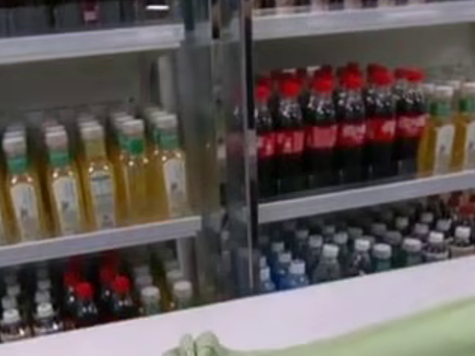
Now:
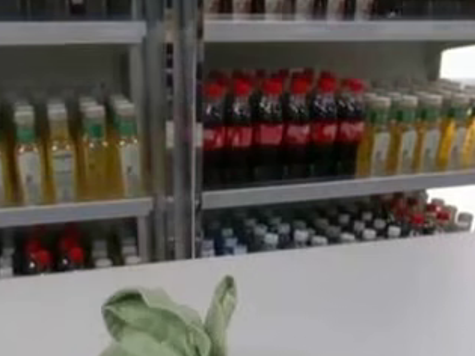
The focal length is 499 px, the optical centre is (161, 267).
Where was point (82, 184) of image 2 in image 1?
[122, 207]
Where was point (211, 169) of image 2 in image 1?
[263, 180]
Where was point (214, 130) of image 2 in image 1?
[264, 136]
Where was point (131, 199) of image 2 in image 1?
[178, 219]
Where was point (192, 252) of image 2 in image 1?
[247, 275]
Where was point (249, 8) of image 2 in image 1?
[293, 0]
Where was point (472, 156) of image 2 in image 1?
out of view
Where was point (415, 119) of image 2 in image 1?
out of view
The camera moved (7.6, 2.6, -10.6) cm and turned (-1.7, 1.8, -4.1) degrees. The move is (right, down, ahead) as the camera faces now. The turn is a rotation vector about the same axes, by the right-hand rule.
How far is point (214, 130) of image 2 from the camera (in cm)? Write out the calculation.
In image 1: (264, 136)
Lens distortion: small
Corrected for the turn = (264, 136) rotated by (1.7, -1.8, 4.1) degrees = (258, 128)
Disparity in x = 258 - 214 = 44 px
Pixels from centre = 258 - 161 = 97 px
Depth = (focal length * move right - pixels from centre * move ahead) / disparity = (499 * 7.6 - 97 * (-10.6)) / 44 = (3792.4 - (-1028.2)) / 44 = 4820.6 / 44 = 109.6 cm
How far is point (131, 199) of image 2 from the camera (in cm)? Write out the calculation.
In image 1: (178, 219)
Lens distortion: small
Corrected for the turn = (178, 219) rotated by (1.7, -1.8, 4.1) degrees = (166, 205)
Disparity in x = 166 - 131 = 35 px
Pixels from centre = 166 - 161 = 5 px
Depth = (focal length * move right - pixels from centre * move ahead) / disparity = (499 * 7.6 - 5 * (-10.6)) / 35 = (3792.4 - (-53)) / 35 = 3845.4 / 35 = 109.9 cm
